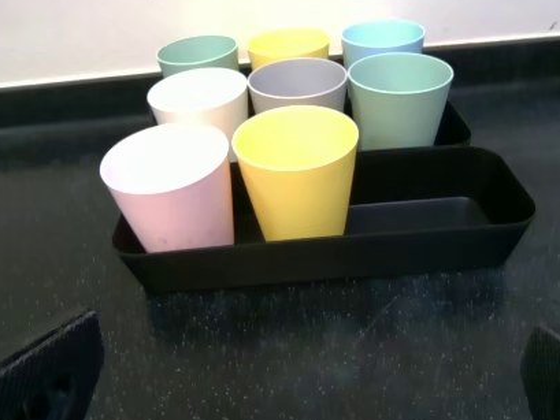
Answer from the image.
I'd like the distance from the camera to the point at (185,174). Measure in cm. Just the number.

28.2

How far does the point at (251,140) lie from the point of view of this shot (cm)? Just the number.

27.8

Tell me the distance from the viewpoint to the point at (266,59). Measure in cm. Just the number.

38.8

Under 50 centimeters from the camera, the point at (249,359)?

yes

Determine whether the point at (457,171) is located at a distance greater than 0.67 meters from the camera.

no

